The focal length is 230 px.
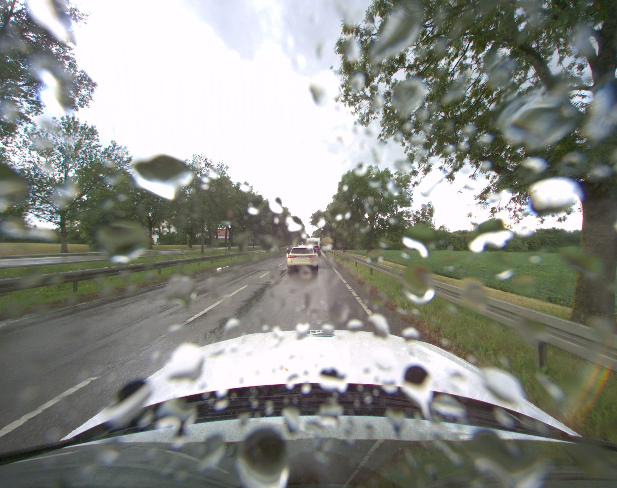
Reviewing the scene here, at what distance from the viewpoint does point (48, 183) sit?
63.6ft

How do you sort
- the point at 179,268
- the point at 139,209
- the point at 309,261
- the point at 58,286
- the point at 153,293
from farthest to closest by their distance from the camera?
the point at 139,209
the point at 179,268
the point at 309,261
the point at 58,286
the point at 153,293

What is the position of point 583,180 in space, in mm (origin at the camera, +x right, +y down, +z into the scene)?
(5616, -1276, 4795)

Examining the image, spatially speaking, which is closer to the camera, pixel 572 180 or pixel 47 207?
pixel 572 180

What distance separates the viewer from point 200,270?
44.6 feet

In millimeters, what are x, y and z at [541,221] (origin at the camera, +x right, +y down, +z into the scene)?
(8547, -792, 8638)

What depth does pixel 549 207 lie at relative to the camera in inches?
335

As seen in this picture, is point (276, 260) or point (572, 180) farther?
point (276, 260)

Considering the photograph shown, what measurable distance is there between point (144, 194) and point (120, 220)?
237 inches

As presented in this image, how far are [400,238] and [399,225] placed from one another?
25.2ft

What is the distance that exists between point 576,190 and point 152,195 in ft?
135

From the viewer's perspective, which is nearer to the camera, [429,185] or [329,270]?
[429,185]

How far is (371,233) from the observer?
2081cm

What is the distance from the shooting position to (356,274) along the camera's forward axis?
10.9 metres

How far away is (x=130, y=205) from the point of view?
104 ft

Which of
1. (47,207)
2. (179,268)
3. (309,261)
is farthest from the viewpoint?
(47,207)

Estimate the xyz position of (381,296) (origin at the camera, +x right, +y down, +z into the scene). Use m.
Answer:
(1.92, 1.47, 6.46)

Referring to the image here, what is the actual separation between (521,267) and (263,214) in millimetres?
38250

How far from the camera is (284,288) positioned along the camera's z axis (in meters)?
7.90

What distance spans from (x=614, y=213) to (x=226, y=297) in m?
9.05

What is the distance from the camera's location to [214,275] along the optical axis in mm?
11755

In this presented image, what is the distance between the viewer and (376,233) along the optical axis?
20723mm

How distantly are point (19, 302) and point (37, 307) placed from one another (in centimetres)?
117
